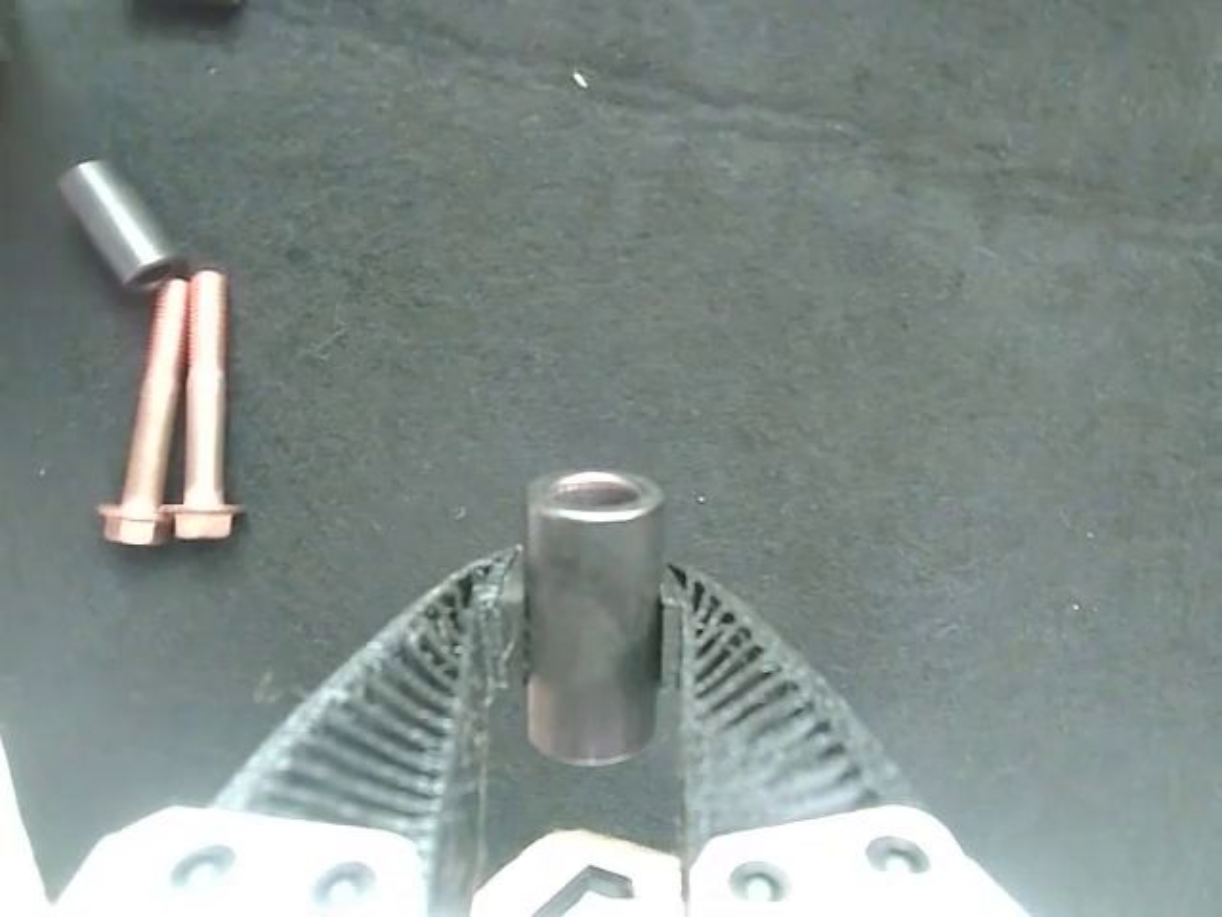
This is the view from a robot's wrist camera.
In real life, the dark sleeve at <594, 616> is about 43 millimetres long.
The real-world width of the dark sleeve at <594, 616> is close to 19 millimetres.
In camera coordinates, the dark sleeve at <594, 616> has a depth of 120 millimetres.
